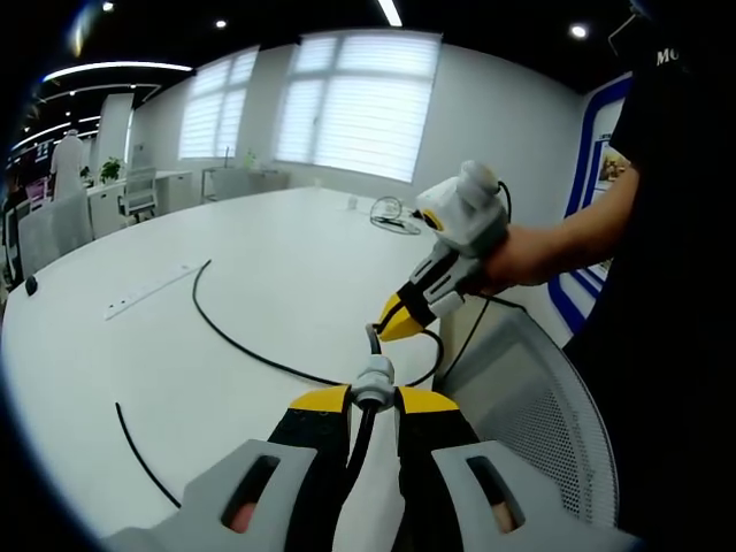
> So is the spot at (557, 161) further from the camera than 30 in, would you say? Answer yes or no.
Yes.
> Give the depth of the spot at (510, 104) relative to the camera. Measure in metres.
1.672
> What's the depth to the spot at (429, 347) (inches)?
17.2
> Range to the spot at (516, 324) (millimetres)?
286
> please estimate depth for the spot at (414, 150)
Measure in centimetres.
226.4
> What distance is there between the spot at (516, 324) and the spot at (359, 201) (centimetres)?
164.0
